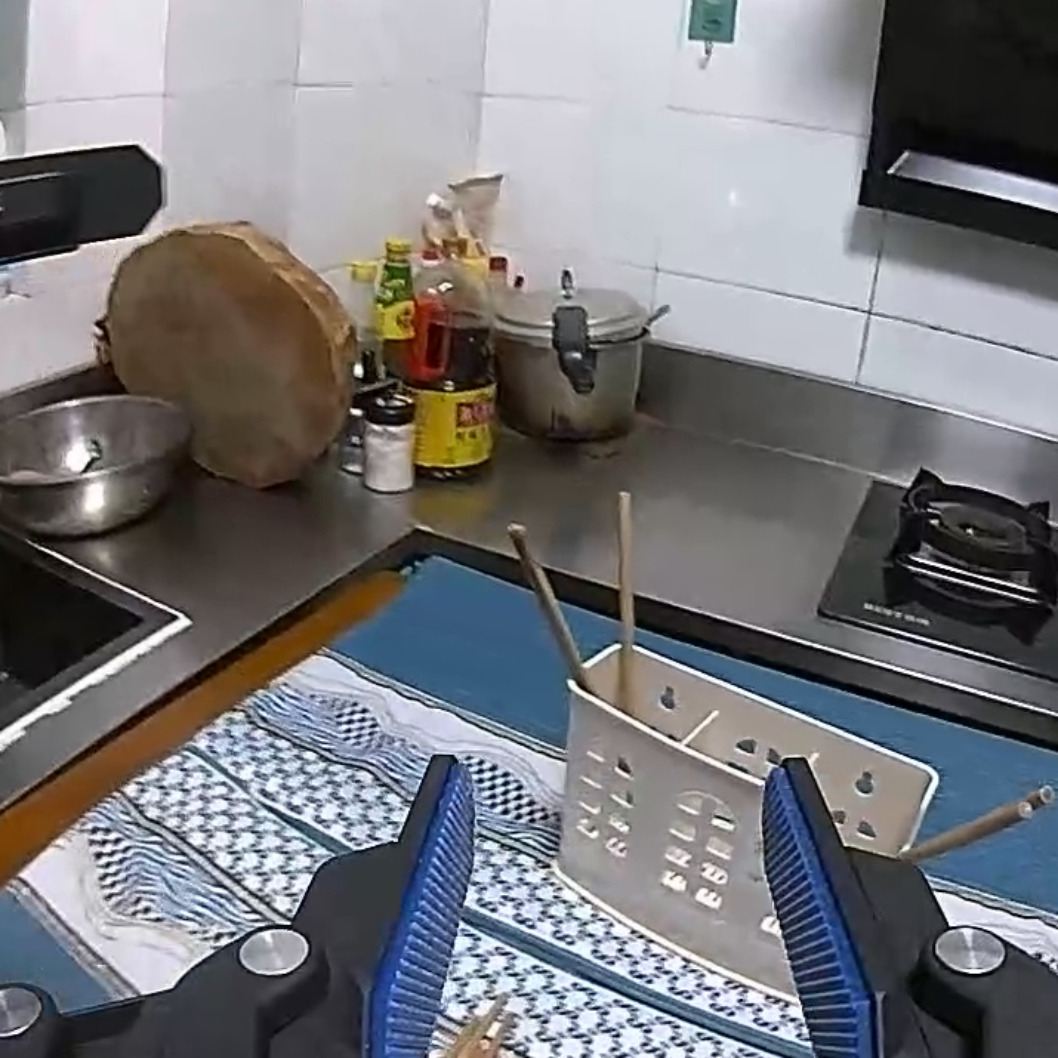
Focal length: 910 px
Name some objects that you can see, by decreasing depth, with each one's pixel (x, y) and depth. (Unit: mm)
1. soy sauce bottle: [449, 366], 1070 mm
2. small seasoning jar: [389, 415], 1047 mm
3. round wooden cutting board: [222, 323], 963 mm

